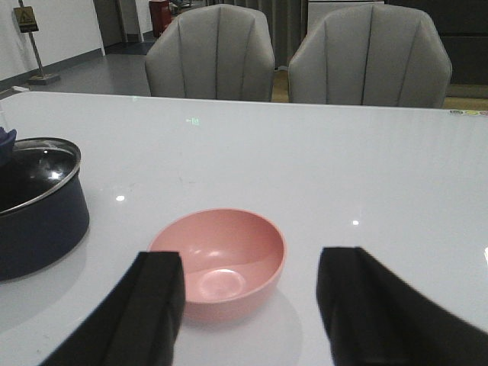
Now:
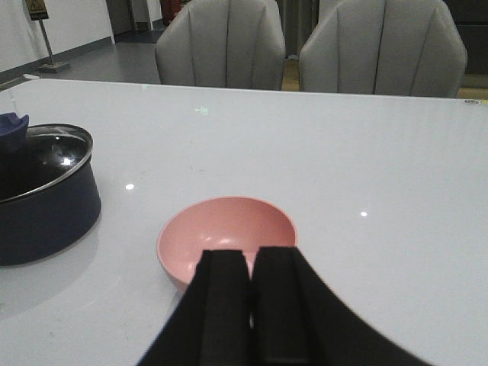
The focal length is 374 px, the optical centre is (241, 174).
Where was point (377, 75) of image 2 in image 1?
[364, 86]
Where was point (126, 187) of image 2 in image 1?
[116, 199]
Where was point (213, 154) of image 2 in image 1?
[203, 166]
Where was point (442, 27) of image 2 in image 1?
[427, 39]
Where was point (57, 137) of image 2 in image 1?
[45, 151]
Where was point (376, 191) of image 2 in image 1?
[364, 201]
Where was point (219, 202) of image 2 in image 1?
[208, 214]
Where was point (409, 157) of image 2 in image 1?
[396, 167]
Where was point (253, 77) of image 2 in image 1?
[243, 88]
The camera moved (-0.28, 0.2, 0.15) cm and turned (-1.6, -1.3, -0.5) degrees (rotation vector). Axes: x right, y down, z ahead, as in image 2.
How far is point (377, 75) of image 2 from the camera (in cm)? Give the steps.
In image 1: (364, 86)
Lens distortion: small
Corrected for the turn = (364, 86) rotated by (1.6, 1.3, 0.5) degrees = (375, 75)
Parallax in x = 375 − 377 = -2 px, too small to triangulate
Estimated depth ≈ 120.0 cm
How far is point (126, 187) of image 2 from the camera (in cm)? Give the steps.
In image 1: (116, 199)
Lens distortion: small
Corrected for the turn = (116, 199) rotated by (1.6, 1.3, 0.5) degrees = (125, 187)
Parallax in x = 125 − 126 = -1 px, too small to triangulate
Estimated depth ≈ 55.7 cm
